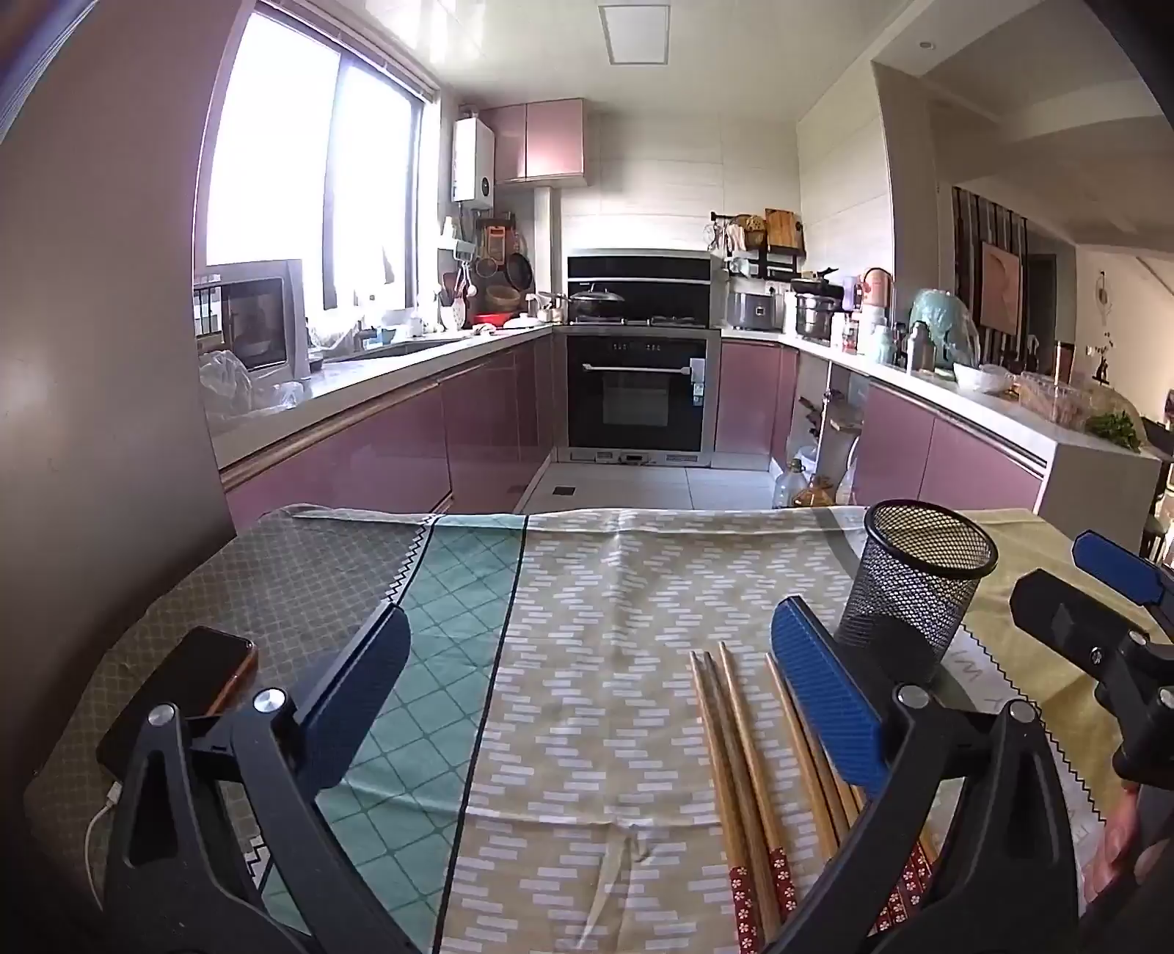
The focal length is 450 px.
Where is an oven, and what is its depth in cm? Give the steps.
Location: (637, 389)
Endpoints: (561, 392), (715, 398)
Size in pixels = sqrt((715 - 561)**2 + (398 - 392)**2) = 154 px
Real size ~ 85.0 cm
Depth = focal length * real size / size in pixels = 450 * 85.0 / 154 = 248.4 cm
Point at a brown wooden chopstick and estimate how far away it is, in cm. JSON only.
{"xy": [752, 756], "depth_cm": 18.5}
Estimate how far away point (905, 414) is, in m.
1.010
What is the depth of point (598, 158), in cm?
240.9
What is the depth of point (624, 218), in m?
2.552
